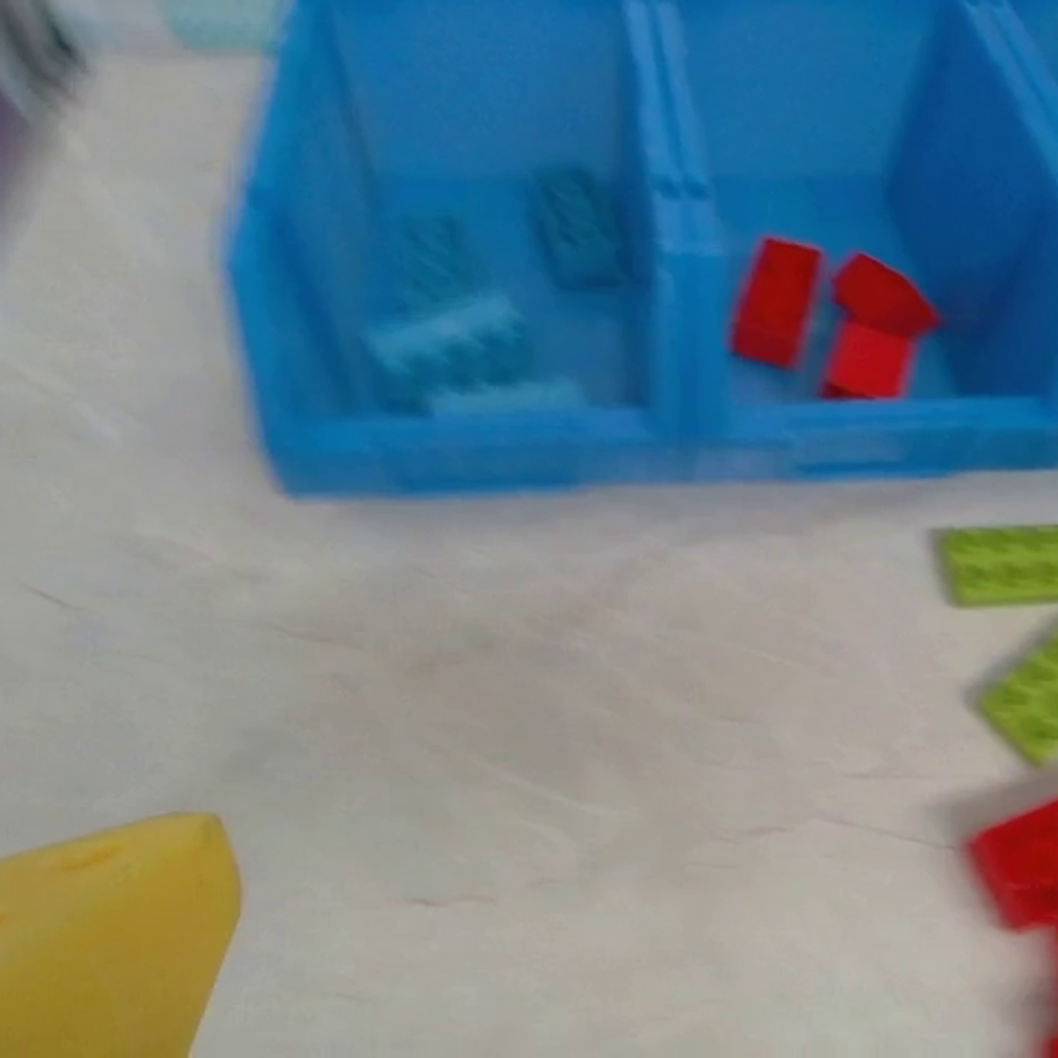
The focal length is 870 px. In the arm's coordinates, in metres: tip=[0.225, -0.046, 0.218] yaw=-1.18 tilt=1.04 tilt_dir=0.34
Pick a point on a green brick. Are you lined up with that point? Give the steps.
Green brick: at (1056, 693)
Going straight down, the gripper lands at: (607, 1014)
Error right in the picture ≈ 0.164 m
Error up in the picture ≈ 0.104 m
Picture right, in the arm's axes = (cos(yaw), sin(yaw)) = (cos(-1.18), sin(-1.18)) = (0.381, -0.925)
Picture up, in the arm's axes = (-sin(yaw), cos(yaw)) = (0.925, 0.381)
Move = error right * picture right + error up * picture up = 0.164 * (0.381, -0.925) + 0.104 * (0.925, 0.381) = (0.159, -0.112) m
Target = tip + move = (0.225, -0.046) + (0.159, -0.112) = (0.384, -0.158) m
Length of the move = sqrt(0.159^2 + (-0.112)^2) = 0.194 m
Lined up (within 0.02 m)? 0.194 >= 0.02, so no
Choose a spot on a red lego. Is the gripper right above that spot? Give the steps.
Red lego: at (772, 314)
Going straight down, the gripper lands at: (607, 1014)
Error right in the picture ≈ 0.067 m
Error up in the picture ≈ 0.277 m
Picture right, in the arm's axes = (cos(yaw), sin(yaw)) = (cos(-1.18), sin(-1.18)) = (0.381, -0.925)
Picture up, in the arm's axes = (-sin(yaw), cos(yaw)) = (0.925, 0.381)
Move = error right * picture right + error up * picture up = 0.067 * (0.381, -0.925) + 0.277 * (0.925, 0.381) = (0.282, 0.044) m
Target = tip + move = (0.225, -0.046) + (0.282, 0.044) = (0.507, -0.002) m
Length of the move = sqrt(0.282^2 + 0.044^2) = 0.285 m
Lined up (within 0.02 m)? 0.285 >= 0.02, so no
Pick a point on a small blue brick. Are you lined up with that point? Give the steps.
Small blue brick: at (576, 221)
Going straight down, the gripper lands at: (607, 1014)
Error right in the picture ≈ -0.026 m
Error up in the picture ≈ 0.344 m
Picture right, in the arm's axes = (cos(yaw), sin(yaw)) = (cos(-1.18), sin(-1.18)) = (0.381, -0.925)
Picture up, in the arm's axes = (-sin(yaw), cos(yaw)) = (0.925, 0.381)
Move = error right * picture right + error up * picture up = -0.026 * (0.381, -0.925) + 0.344 * (0.925, 0.381) = (0.308, 0.155) m
Target = tip + move = (0.225, -0.046) + (0.308, 0.155) = (0.533, 0.109) m
Length of the move = sqrt(0.308^2 + 0.155^2) = 0.345 m
Lined up (within 0.02 m)? 0.345 >= 0.02, so no
